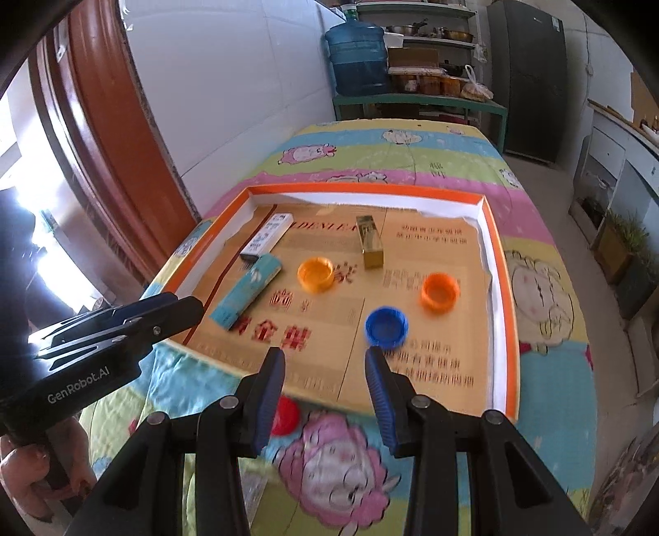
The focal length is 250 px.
(1) Tell me the distance from the viewpoint to the point at <407, 135>. Report lengths in inches. Tell me briefly.
Solution: It's roughly 18 inches from the lens.
(2) Tell me the distance from the viewpoint to the point at <269, 123>. Report lengths in inches. Tell me briefly.
Solution: It's roughly 20 inches from the lens.
(3) Tell me the distance from the viewpoint to the point at <335, 278>. Report lengths in inches. Tell me briefly.
Solution: It's roughly 9 inches from the lens.
